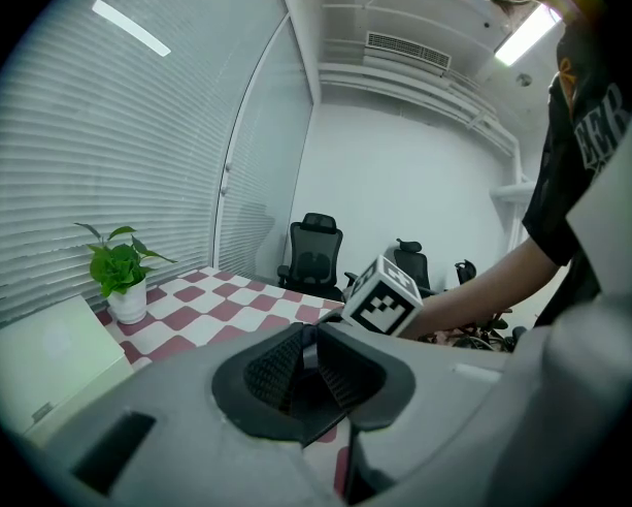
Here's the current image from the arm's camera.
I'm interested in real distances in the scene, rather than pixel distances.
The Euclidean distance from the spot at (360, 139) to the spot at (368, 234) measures 1.2 m.
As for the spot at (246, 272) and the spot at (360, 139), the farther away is the spot at (360, 139).
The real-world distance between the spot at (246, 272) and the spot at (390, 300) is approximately 1.0 m.
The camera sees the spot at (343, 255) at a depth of 1.9 m.
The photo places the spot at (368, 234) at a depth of 1.8 m.
